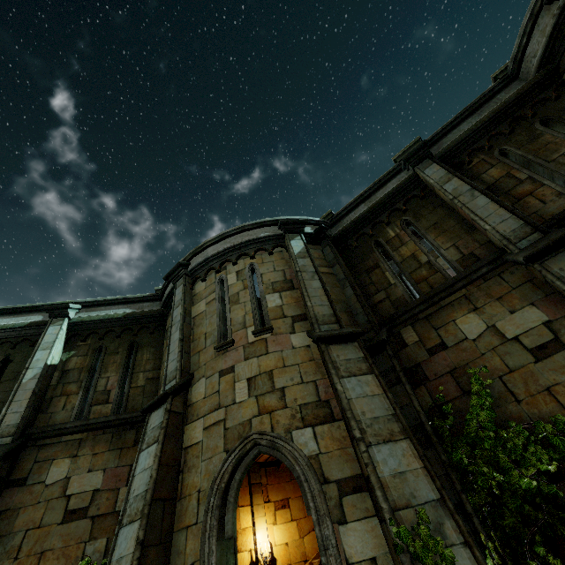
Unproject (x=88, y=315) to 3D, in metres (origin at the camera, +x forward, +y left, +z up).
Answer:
(9.90, 6.79, -1.16)

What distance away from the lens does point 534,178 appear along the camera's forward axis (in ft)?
20.6

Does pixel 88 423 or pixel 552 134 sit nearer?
pixel 552 134

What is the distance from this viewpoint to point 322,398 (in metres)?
5.43

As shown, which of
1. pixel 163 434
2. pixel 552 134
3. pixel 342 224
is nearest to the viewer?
pixel 163 434

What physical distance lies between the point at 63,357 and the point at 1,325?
8.11 ft

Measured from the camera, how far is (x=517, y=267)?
566 cm

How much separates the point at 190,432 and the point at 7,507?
441 centimetres

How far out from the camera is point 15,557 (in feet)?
18.2

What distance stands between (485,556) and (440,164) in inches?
312

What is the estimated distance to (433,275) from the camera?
680 centimetres

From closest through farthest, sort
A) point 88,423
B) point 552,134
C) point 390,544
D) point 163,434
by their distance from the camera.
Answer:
point 390,544 < point 163,434 < point 552,134 < point 88,423

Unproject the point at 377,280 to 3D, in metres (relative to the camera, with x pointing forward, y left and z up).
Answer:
(7.79, -2.62, 0.06)

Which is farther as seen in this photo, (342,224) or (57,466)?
(342,224)

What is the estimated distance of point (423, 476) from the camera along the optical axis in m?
3.92

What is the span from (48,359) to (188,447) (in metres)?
5.76

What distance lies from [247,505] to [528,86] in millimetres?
16072

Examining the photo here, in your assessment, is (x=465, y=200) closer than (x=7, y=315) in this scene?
Yes

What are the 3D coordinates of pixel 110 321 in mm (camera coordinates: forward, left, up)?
(9766, 5936, -1358)

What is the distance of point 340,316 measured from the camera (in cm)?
663

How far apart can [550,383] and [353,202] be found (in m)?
6.90

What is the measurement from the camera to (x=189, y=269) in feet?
30.6

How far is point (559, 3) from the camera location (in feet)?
20.7
